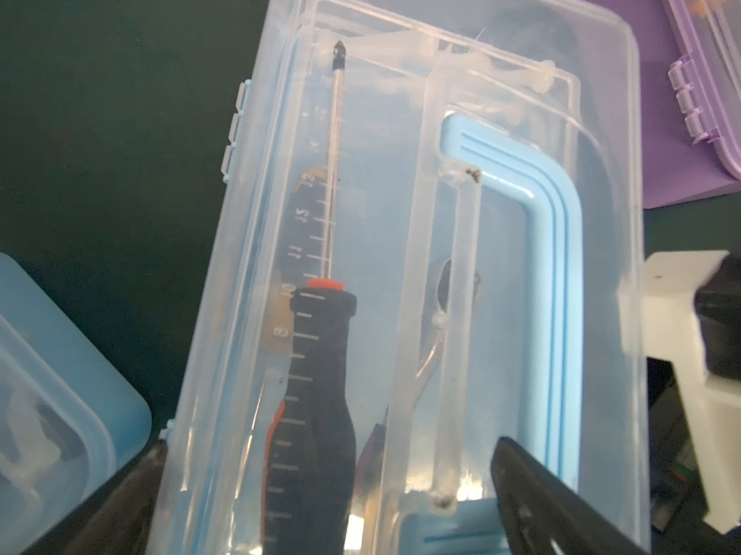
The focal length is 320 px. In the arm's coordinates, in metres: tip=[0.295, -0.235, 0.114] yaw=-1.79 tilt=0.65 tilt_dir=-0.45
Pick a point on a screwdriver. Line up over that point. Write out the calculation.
Screwdriver: at (310, 449)
Going straight down, the gripper lands at: (331, 464)
Error right in the image ≈ -0.006 m
Error up in the image ≈ 0.006 m
Image right, in the arm's axes = (cos(yaw), sin(yaw)) = (cos(-1.79), sin(-1.79)) = (-0.217, -0.976)
Image up, in the arm's axes = (-sin(yaw), cos(yaw)) = (0.976, -0.217)
Move = error right · image right + error up · image up = -0.006 · (-0.217, -0.976) + 0.006 · (0.976, -0.217) = (0.007, 0.005) m
Goal = tip + move = (0.295, -0.235) + (0.007, 0.005) = (0.302, -0.230) m
Length of the move = √(0.007² + 0.005²) = 0.009 m
Lined up before the move (within 0.02 m)? 0.009 < 0.02, so yes
